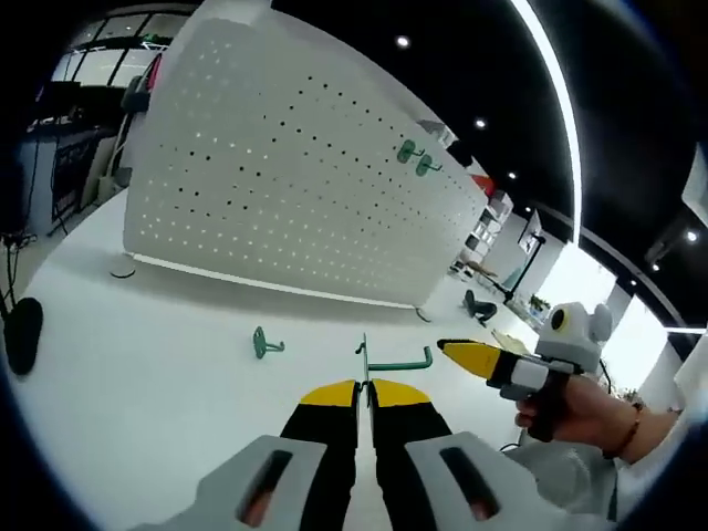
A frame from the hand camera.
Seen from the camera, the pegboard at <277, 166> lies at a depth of 0.29 m.
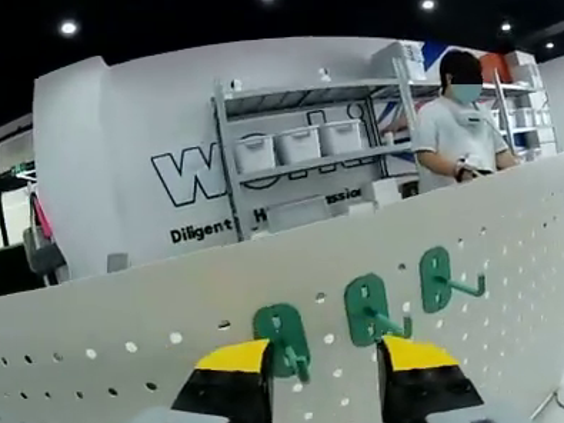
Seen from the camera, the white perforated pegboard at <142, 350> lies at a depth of 0.13 m.
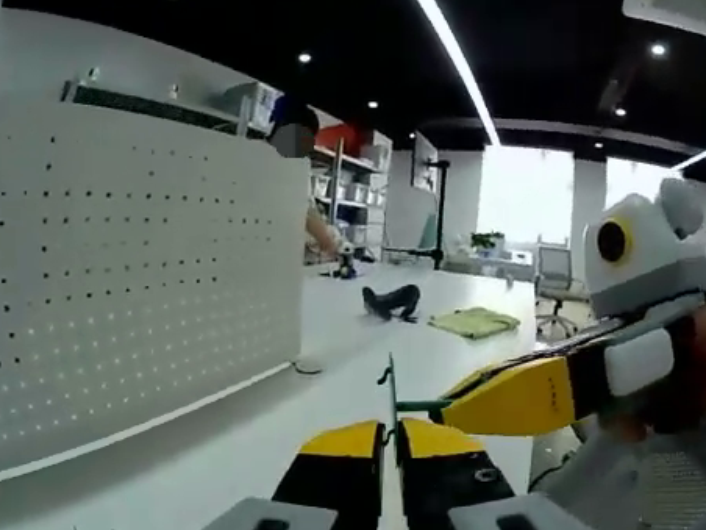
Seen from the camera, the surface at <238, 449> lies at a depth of 0.33 m.
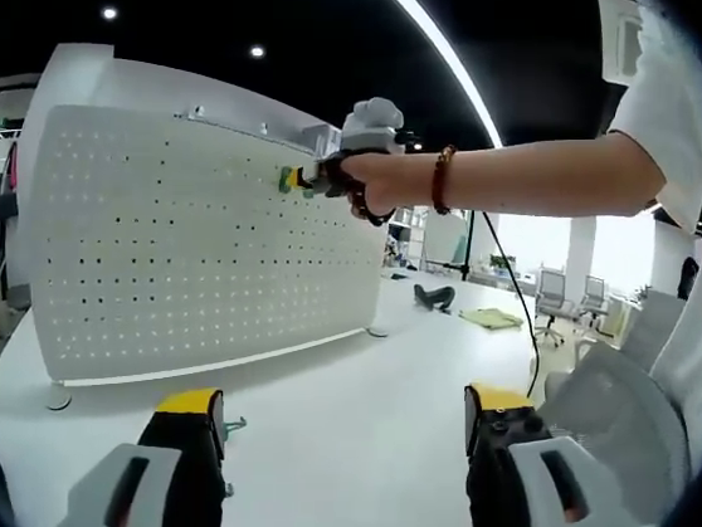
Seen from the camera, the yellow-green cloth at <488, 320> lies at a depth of 0.87 m.
